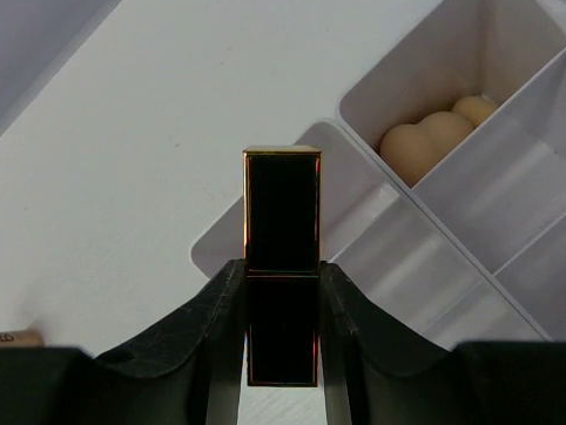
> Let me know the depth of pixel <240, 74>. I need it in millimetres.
383 mm.
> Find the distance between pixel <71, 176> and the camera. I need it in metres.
0.434 m.
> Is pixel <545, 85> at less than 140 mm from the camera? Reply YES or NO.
NO.
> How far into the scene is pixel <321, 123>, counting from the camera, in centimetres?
20.7 cm.
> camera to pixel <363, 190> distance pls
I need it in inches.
12.5 in.
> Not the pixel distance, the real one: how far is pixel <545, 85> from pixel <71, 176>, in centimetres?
39.2 cm.
